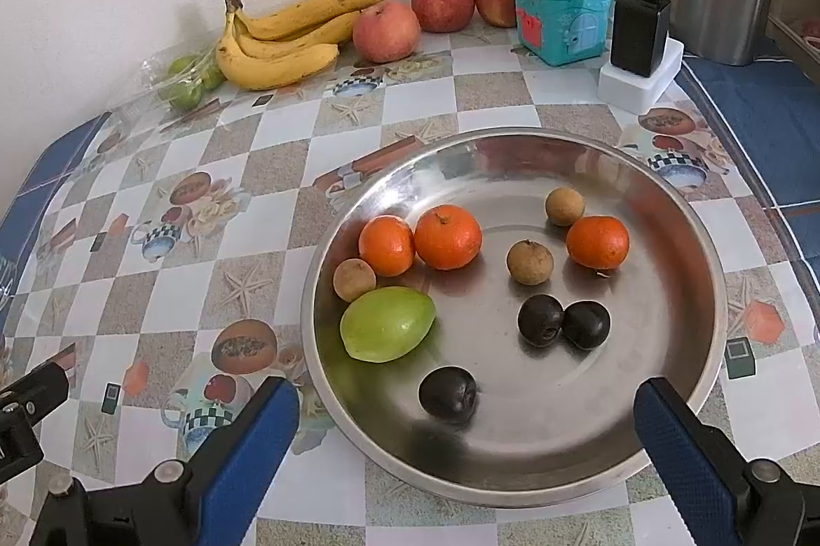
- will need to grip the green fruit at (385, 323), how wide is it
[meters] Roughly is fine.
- 0.05 meters
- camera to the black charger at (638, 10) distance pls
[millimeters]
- 272 millimeters
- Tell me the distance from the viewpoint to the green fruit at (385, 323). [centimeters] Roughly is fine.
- 22 centimeters
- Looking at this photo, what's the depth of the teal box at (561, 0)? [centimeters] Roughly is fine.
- 32 centimeters
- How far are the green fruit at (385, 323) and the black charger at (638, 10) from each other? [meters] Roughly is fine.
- 0.29 meters
